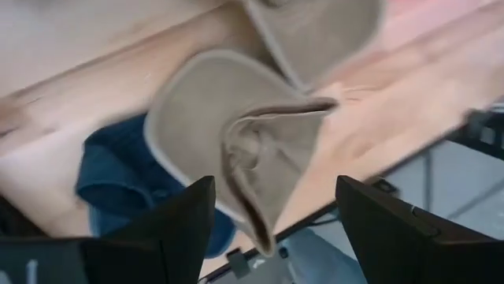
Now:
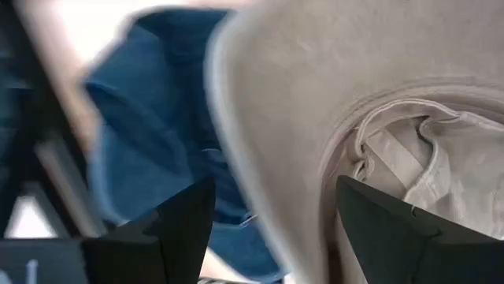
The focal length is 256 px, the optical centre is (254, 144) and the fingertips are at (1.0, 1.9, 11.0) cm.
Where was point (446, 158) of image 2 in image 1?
[269, 134]
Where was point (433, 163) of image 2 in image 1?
[263, 140]
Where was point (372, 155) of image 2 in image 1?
[238, 148]
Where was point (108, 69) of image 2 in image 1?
[88, 175]
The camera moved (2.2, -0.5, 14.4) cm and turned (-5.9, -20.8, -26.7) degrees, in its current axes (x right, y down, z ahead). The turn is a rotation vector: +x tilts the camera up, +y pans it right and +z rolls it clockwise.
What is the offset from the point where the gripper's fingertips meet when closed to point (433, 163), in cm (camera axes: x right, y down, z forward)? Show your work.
Match in image 1: (263, 140)
Lens distortion: small
Corrected for the turn = (263, 140) rotated by (5.9, 20.8, 26.7) degrees = (366, 140)
Disparity in x = 366 - 433 = -67 px
Pixels from centre = 366 - 254 = 112 px
Depth = (focal length × move right - pixels from centre × move ahead) / disparity = (256 × 2.2 - 112 × 14.4) / (-67) = (563.2 - 1612.8) / (-67) = -1049.6 / (-67) = 15.7 cm
Right of the camera ≈ 11.2 cm
Down from the camera ≈ 1.2 cm
Offset = (right, down, depth) - fingertips = (11.2, 1.2, 15.7) - (1.0, 1.9, 11.0) = (10.2, -0.7, 4.7) cm
Is that point where the fingertips would close? no
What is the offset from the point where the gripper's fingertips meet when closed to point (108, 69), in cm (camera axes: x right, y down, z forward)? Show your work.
Match in image 1: (88, 175)
Lens distortion: small
Corrected for the turn = (88, 175) rotated by (5.9, 20.8, 26.7) degrees = (204, 99)
Disparity in x = 204 - 108 = 96 px
Pixels from centre = 204 - 254 = -50 px
Depth = (focal length × move right - pixels from centre × move ahead) / disparity = (256 × 2.2 - (-50) × 14.4) / 96 = (563.2 - (-720)) / 96 = 1283.2 / 96 = 13.4 cm
Right of the camera = (x - centre x) × depth / focal length = (108 - 254) × 13.4 / 256 = -7.6 cm
Down from the camera = (y - centre y) × depth / focal length = (69 - 144) × 13.4 / 256 = -3.9 cm
Offset = (right, down, depth) - fingertips = (-7.6, -3.9, 13.4) - (1.0, 1.9, 11.0) = (-8.6, -5.8, 2.4) cm
Is that point where the fingertips would close? no
